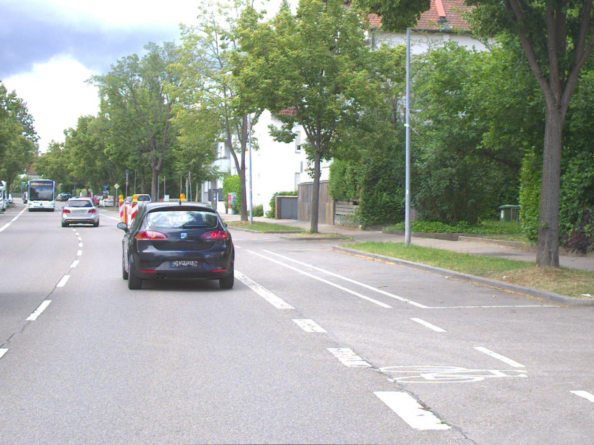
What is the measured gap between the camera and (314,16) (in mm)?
42777

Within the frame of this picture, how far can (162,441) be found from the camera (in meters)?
8.06

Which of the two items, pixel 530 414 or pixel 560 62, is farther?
pixel 560 62

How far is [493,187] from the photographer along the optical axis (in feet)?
146

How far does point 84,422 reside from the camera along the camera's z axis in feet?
28.9

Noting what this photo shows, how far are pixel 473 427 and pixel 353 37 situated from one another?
123ft

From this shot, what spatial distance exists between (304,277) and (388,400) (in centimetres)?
1509

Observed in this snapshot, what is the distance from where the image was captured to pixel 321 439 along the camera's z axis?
8170 mm

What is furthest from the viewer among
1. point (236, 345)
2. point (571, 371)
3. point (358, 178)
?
point (358, 178)

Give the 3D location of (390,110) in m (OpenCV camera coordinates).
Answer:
(3.86, -4.59, 52.59)

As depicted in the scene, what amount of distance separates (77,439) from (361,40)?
1501 inches

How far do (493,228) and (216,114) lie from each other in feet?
77.0

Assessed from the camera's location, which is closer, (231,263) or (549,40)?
(231,263)

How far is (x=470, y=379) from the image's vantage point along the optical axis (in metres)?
10.9

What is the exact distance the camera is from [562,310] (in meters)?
17.5

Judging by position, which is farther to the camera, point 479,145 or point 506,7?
point 479,145

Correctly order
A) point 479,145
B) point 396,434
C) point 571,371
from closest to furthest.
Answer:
point 396,434 < point 571,371 < point 479,145

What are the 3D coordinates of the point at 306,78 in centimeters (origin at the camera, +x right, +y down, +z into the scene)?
(30, -485, 4296)

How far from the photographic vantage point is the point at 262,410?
927cm

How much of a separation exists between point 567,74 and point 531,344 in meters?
9.09

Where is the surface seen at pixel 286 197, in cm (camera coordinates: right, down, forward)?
(-65, -155, 7978)

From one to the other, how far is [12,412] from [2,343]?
14.7 ft

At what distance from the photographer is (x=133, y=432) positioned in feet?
27.4
